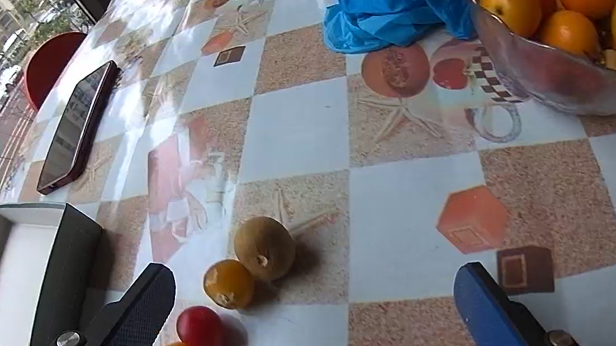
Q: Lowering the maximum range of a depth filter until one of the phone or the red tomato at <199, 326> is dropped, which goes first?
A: the phone
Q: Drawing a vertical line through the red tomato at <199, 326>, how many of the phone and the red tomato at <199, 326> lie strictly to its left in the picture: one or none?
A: one
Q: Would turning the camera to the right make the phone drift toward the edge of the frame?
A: yes
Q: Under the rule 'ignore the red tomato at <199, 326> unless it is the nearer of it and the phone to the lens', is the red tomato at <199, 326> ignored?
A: no
